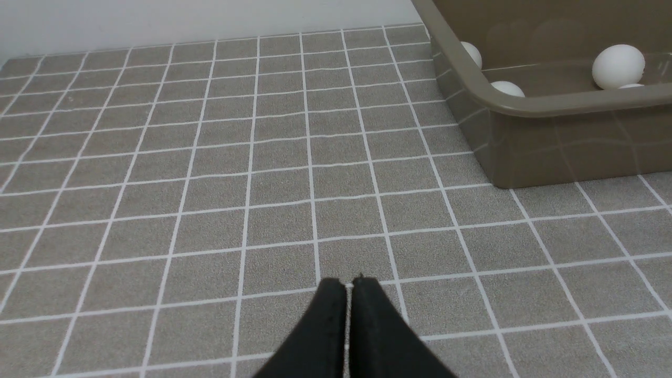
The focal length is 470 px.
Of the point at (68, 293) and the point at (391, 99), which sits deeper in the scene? the point at (391, 99)
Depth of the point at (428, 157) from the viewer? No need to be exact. around 373 mm
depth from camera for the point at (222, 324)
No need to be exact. around 267 mm
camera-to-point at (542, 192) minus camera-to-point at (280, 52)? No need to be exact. around -178 mm
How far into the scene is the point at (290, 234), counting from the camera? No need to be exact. around 316 mm
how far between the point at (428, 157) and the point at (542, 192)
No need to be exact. around 87 mm
